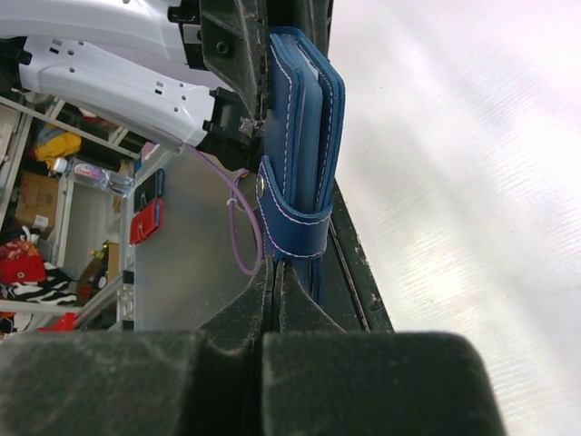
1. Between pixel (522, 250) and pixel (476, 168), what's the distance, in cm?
The distance separating pixel (522, 250) and pixel (476, 168) is roughly 9 cm.
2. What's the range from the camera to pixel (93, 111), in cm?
The estimated depth of pixel (93, 111) from the camera is 43 cm.
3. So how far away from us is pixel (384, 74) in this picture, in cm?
The depth of pixel (384, 74) is 47 cm.
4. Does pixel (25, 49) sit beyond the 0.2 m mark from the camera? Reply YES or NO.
YES
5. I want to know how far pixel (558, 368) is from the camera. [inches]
Measured from the camera, pixel (558, 368) is 11 in away.
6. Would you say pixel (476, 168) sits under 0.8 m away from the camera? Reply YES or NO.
YES
